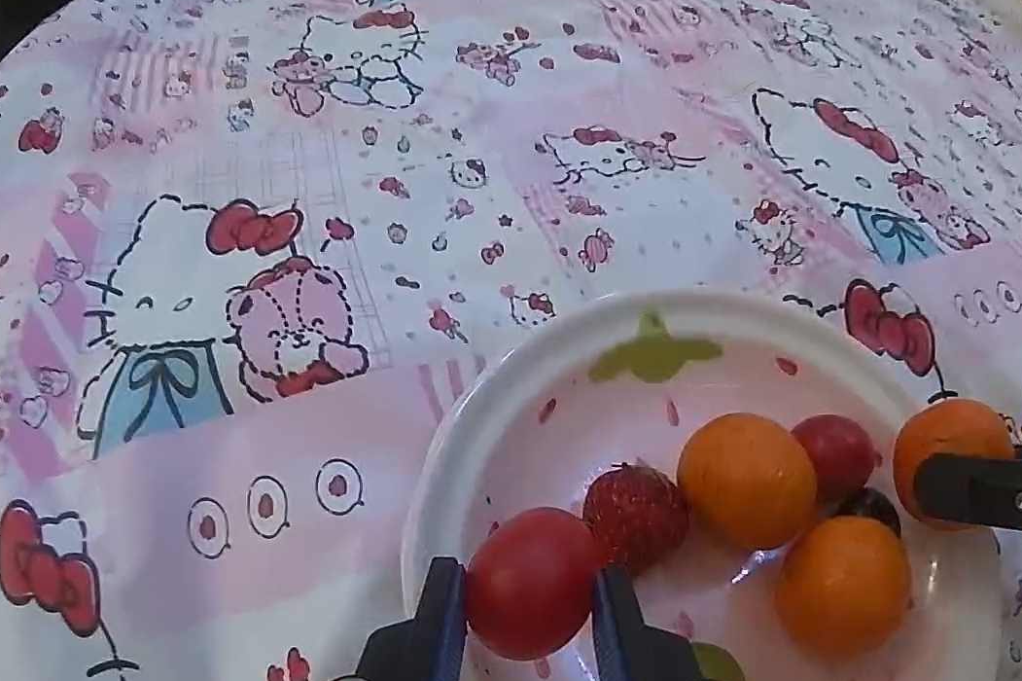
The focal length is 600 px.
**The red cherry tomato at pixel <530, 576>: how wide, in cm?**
Maybe 3.2 cm.

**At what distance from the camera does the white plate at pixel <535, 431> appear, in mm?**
About 187 mm from the camera.

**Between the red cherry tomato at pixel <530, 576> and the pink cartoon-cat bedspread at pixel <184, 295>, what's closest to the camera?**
The red cherry tomato, by the look of it.

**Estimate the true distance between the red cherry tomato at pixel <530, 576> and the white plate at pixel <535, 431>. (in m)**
Roughly 0.077 m.

